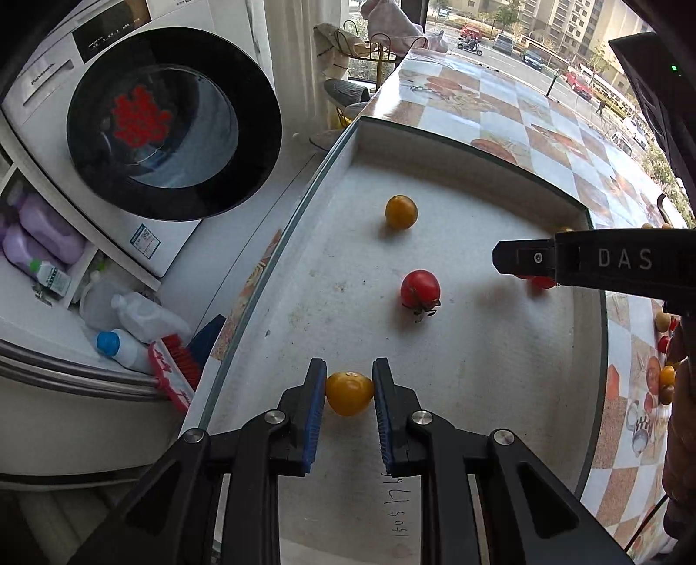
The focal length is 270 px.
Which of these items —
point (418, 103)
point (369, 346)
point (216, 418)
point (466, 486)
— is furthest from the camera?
point (418, 103)

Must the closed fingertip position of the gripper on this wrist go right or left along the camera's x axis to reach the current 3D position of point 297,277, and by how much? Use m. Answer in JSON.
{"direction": "left", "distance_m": 0.032}

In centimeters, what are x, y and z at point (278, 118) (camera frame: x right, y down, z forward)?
(-12.4, -30.6, 37.4)

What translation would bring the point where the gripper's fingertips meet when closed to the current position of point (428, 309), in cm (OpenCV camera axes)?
(4.1, -2.9, 0.7)

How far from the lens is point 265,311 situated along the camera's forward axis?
0.137 meters

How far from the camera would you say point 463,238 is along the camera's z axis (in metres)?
0.171

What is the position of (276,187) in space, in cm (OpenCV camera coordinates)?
(-27.9, -41.2, 91.6)

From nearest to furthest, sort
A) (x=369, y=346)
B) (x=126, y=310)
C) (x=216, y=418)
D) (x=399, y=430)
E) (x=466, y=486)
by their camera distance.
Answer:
(x=466, y=486) < (x=399, y=430) < (x=216, y=418) < (x=369, y=346) < (x=126, y=310)

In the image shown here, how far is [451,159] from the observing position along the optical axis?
0.181 meters

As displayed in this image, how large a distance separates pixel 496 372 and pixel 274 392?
5.02 inches

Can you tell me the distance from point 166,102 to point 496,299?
20.66 inches

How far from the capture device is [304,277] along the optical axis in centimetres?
16.0

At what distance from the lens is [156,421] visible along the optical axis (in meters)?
0.430

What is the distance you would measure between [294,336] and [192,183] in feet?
1.863

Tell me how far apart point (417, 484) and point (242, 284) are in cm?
76.1

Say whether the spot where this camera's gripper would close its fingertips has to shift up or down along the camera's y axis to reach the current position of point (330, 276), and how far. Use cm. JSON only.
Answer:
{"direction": "up", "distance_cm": 4.7}

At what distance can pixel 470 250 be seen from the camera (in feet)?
0.550

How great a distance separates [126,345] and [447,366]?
0.704m

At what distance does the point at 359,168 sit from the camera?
195 mm

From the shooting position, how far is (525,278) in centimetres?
15.4

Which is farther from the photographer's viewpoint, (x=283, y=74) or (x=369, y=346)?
(x=283, y=74)

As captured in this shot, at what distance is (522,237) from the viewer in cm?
17.4

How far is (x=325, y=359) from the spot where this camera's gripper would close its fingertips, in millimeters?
17

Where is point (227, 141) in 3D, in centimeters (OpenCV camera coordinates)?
(-25.0, -31.6, 43.8)

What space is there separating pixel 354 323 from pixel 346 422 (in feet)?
0.179

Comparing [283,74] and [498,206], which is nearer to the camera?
[498,206]

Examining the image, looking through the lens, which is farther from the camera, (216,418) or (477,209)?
(477,209)
